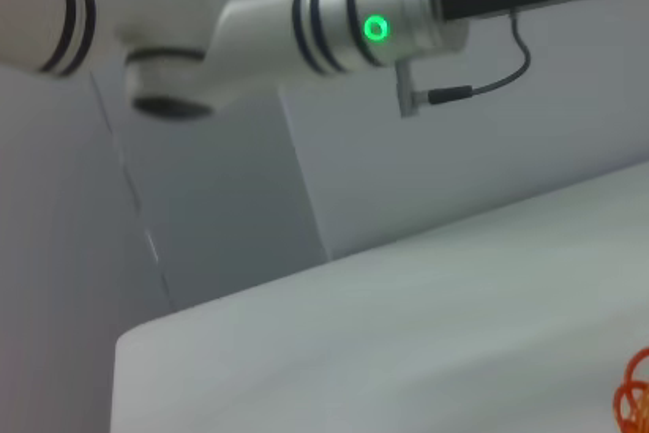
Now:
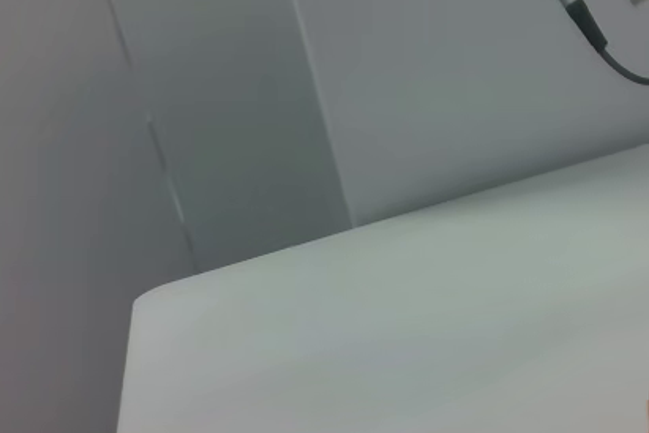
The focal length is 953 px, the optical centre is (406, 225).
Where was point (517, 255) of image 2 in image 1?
[489, 282]
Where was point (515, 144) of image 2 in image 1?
[484, 176]
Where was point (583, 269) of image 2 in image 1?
[553, 293]
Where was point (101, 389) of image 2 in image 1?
[81, 432]
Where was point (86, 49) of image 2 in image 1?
[60, 96]
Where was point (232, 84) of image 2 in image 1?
[206, 126]
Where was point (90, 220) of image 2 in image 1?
[67, 263]
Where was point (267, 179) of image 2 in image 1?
[242, 217]
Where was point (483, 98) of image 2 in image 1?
[452, 133]
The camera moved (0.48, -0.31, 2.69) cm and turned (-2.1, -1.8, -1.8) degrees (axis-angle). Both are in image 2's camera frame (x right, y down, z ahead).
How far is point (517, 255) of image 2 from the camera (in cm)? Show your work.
Match in image 1: (489, 282)
Lens distortion: small
With the camera's turn undone = (489, 282) rotated by (2.1, 1.8, 1.8) degrees = (518, 250)
Disparity in y = 250 - 255 = -5 px, too small to triangulate
Estimated depth ≈ 70.6 cm
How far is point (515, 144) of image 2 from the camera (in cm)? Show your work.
Match in image 1: (484, 176)
Lens distortion: small
With the camera's turn undone = (484, 176) rotated by (2.1, 1.8, 1.8) degrees = (517, 144)
Disparity in x = 517 - 515 = 2 px, too small to triangulate
Estimated depth ≈ 89.1 cm
